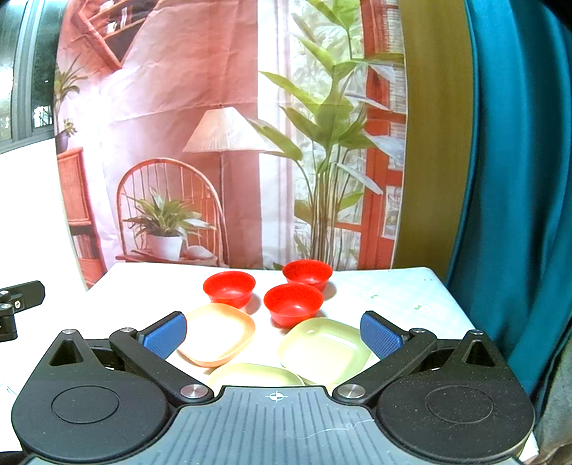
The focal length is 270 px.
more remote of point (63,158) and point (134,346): point (63,158)
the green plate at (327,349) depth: 0.448m
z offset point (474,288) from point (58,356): 0.429m
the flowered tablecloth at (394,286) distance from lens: 0.635m
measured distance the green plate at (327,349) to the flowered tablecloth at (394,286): 0.295m
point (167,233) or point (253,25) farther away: point (167,233)
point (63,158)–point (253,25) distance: 0.849m
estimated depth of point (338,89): 0.582m
